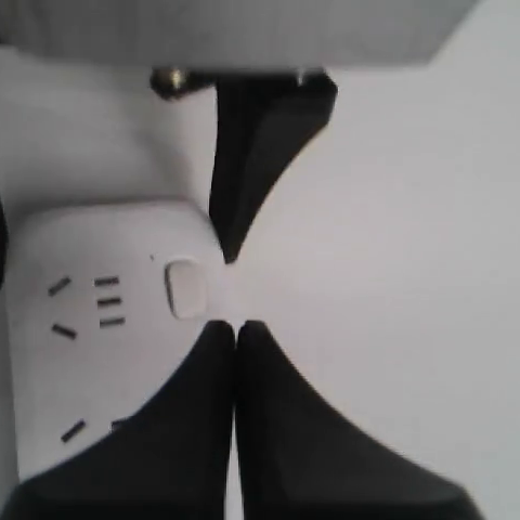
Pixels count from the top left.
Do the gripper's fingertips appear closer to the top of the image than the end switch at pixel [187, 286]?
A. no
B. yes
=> A
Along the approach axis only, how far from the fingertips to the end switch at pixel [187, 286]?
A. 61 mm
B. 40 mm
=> A
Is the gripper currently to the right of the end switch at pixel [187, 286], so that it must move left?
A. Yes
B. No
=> A
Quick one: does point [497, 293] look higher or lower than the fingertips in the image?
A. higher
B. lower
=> A
